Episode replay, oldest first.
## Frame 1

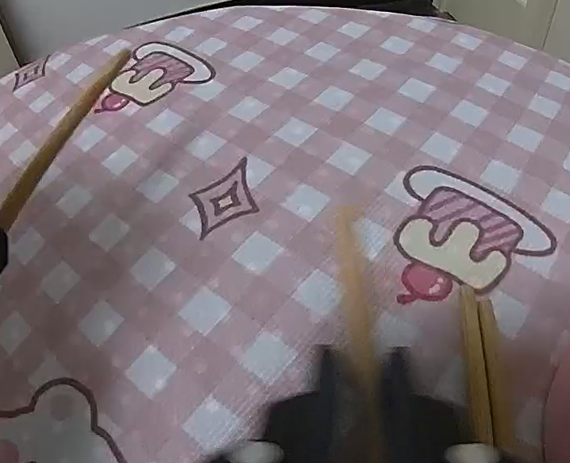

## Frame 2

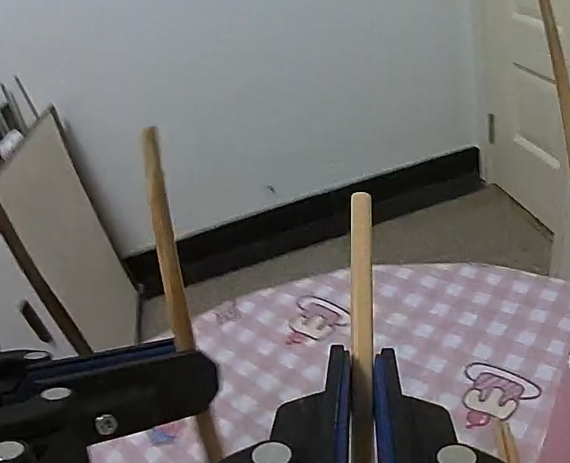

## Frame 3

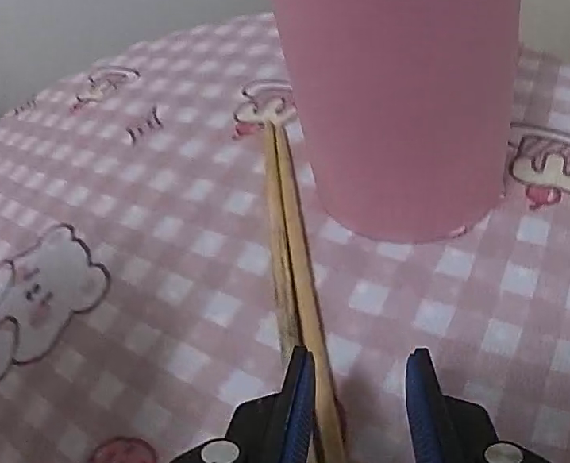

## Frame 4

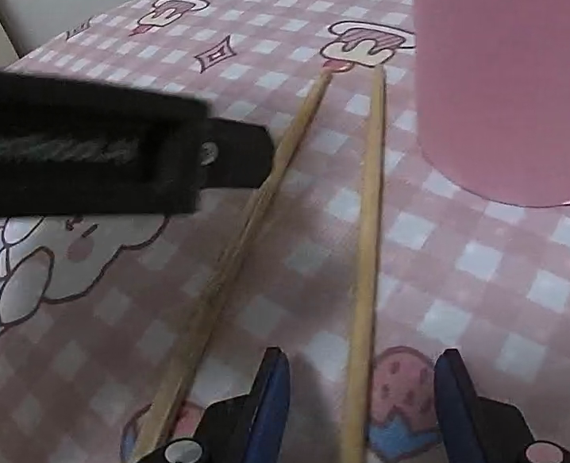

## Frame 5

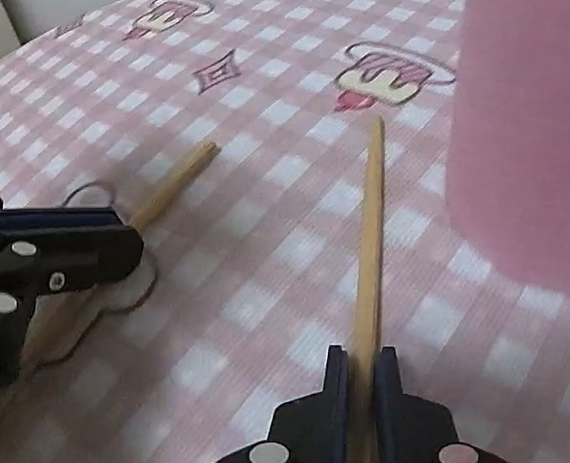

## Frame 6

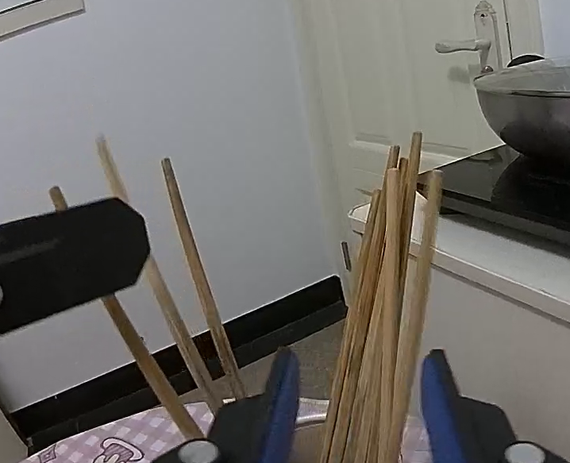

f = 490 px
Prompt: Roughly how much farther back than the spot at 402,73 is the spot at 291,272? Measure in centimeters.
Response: 65.5 centimeters

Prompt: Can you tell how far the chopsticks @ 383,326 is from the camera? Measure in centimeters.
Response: 21.6 centimeters

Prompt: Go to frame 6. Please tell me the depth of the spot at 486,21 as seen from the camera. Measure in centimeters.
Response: 85.1 centimeters

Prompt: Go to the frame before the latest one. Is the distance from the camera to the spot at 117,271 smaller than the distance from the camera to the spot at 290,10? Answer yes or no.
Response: yes

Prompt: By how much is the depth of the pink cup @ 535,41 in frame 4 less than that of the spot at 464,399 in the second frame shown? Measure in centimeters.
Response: 18.4 centimeters

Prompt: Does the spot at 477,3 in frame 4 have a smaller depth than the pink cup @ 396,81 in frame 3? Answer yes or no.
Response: yes

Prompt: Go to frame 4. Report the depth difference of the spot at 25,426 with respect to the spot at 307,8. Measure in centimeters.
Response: -12.2 centimeters

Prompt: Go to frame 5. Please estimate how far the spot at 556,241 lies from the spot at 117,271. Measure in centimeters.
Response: 13.0 centimeters

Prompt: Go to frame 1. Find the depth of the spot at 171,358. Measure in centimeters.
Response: 13.2 centimeters

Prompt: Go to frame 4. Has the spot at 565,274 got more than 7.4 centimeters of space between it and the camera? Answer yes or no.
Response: yes

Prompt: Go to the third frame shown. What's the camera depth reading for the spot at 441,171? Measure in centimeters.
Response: 15.2 centimeters

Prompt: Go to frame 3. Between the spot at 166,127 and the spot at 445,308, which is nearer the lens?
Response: the spot at 445,308

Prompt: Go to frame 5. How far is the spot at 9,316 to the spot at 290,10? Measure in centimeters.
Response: 21.8 centimeters

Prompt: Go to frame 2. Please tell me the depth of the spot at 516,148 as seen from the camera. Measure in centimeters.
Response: 147.3 centimeters

